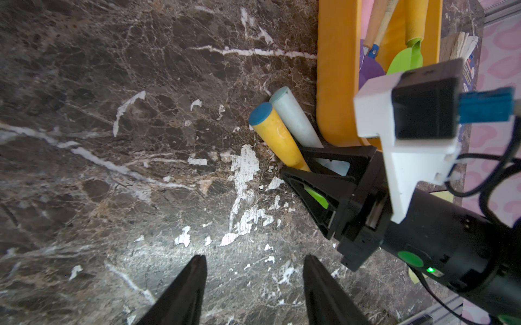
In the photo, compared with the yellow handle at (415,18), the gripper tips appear lower.
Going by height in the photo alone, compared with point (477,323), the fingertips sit higher.
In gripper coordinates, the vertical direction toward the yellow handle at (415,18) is up.
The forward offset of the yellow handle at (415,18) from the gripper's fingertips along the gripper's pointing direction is 205 mm.
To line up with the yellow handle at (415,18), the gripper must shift right.
